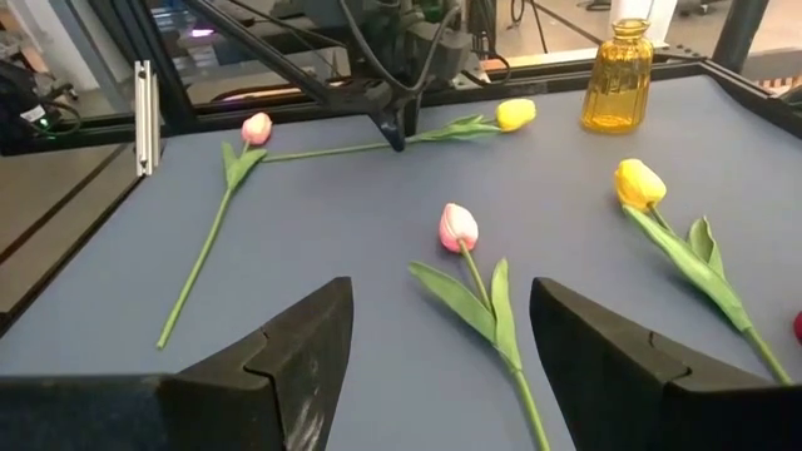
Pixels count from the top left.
Of the leaf @ x=446, y=288 and the yellow tulip @ x=516, y=112, is the leaf @ x=446, y=288 the one that isn't nearer the camera? no
With only the camera's flash lighting them and equally reflective surfaces, which should I tell someone will look brighter, the leaf @ x=446, y=288 or the yellow tulip @ x=516, y=112? the leaf
If this shot were displayed unmirrored, unlike a selfie preview, is the green tulip stem @ x=753, y=337 on the left or right of the yellow tulip @ x=516, y=112? right
If you convert top-origin pixel y to y-up coordinates using y' = height - y, which has the smaller y', the yellow tulip @ x=516, y=112 or the leaf @ x=446, y=288? the leaf
After rotating the image a quarter turn to the left, would the green tulip stem @ x=753, y=337 sit below or above the yellow tulip @ x=516, y=112? above
